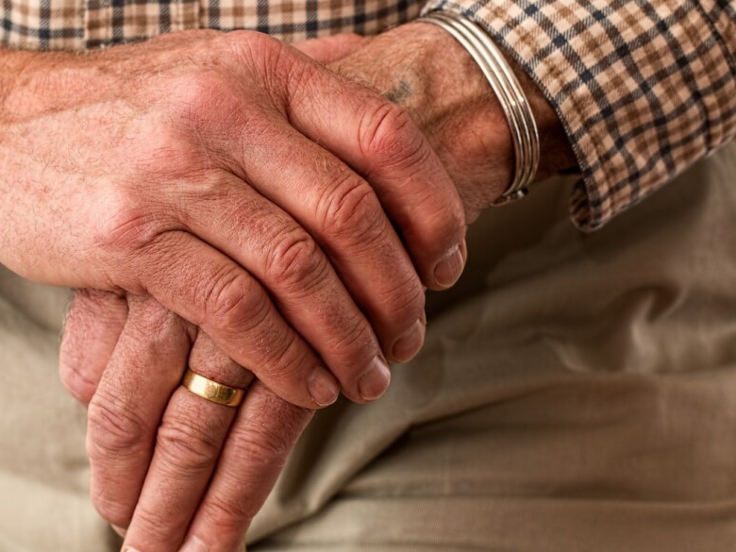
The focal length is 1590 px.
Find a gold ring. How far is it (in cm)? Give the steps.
Pixel: (212, 389)
Endpoints: (182, 379), (241, 400)
Span in the image = sqrt((241 - 182)**2 + (400 - 379)**2) = 63 px
Physical span ~ 2.1 cm
Depth = focal length * physical span / span in the image = 1590 * 2.1 / 63 = 53.0 cm
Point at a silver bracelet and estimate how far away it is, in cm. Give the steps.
Pixel: (503, 94)
Endpoints: (455, 12), (533, 178)
Span in the image = sqrt((533 - 455)**2 + (178 - 12)**2) = 183 px
Physical span ~ 6.3 cm
Depth = focal length * physical span / span in the image = 1590 * 6.3 / 183 = 54.7 cm
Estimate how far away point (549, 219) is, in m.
0.608
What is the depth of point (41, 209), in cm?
52.7
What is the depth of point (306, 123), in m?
0.521
